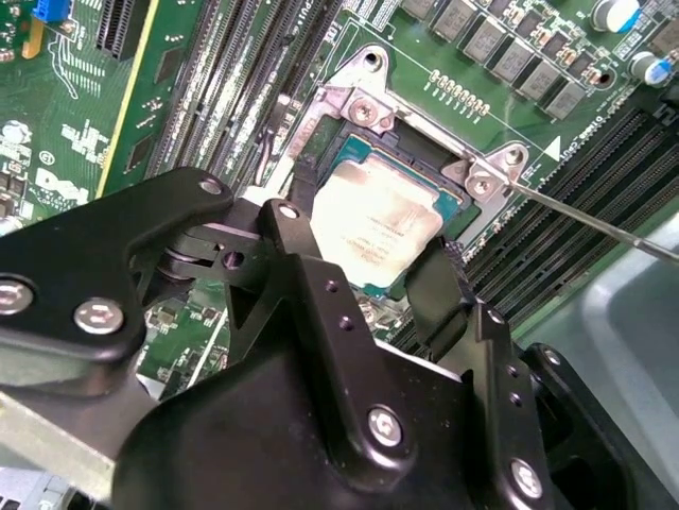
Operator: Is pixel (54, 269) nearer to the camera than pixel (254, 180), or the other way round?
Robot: pixel (54, 269)
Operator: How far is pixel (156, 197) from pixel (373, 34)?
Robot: 77 millimetres
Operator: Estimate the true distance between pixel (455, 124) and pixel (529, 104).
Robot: 23 millimetres
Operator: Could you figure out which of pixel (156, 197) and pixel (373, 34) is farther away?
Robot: pixel (373, 34)
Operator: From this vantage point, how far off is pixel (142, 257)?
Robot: 82 millimetres
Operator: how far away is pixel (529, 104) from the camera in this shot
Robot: 130 millimetres
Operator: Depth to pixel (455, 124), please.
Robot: 135 millimetres
